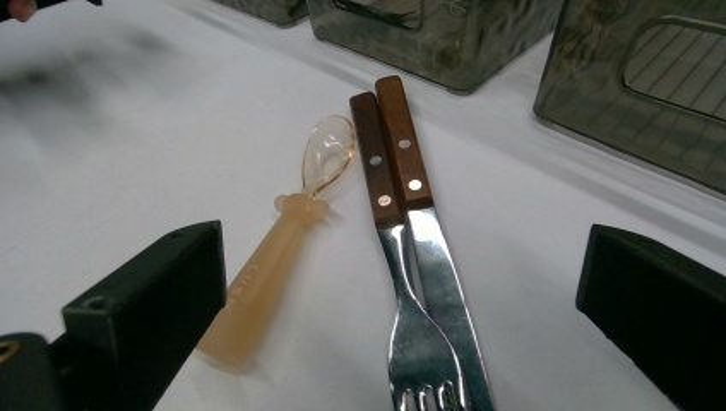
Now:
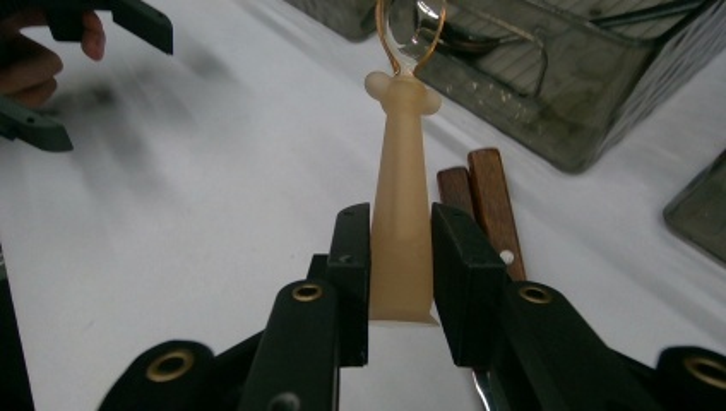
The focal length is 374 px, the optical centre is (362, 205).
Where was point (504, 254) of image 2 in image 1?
[402, 141]
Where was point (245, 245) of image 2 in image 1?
[176, 172]
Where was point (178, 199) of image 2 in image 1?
[114, 147]
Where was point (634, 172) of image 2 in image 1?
[513, 89]
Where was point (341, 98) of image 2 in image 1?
[271, 64]
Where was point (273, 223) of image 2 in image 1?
[203, 154]
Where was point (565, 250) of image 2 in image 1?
[458, 144]
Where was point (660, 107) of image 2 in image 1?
[532, 49]
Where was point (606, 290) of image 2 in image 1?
[491, 165]
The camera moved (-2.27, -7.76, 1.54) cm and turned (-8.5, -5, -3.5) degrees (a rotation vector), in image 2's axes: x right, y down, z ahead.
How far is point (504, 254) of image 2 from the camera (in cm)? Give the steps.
Same point in image 1: (402, 141)
Lens distortion: small
Corrected for the turn = (402, 141) rotated by (8.5, 5, 3.5) degrees = (443, 84)
Shift in y = 84 - 254 = -170 px
Pixels from centre = 84 - 205 = -121 px
Depth = (focal length * move down - pixels from centre * move ahead) / shift = (374 * (-7.76) - (-121) * 1.54) / (-170) = (-2902.24 - (-186.34)) / (-170) = -2715.9 / (-170) = 16.0 cm
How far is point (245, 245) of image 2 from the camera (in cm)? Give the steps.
Same point in image 1: (176, 172)
Lens distortion: small
Corrected for the turn = (176, 172) rotated by (8.5, 5, 3.5) degrees = (215, 107)
Shift in y = 107 - 245 = -138 px
Pixels from centre = 107 - 205 = -98 px
Depth = (focal length * move down - pixels from centre * move ahead) / shift = (374 * (-7.76) - (-98) * 1.54) / (-138) = (-2902.24 - (-150.92)) / (-138) = -2751.32 / (-138) = 19.9 cm
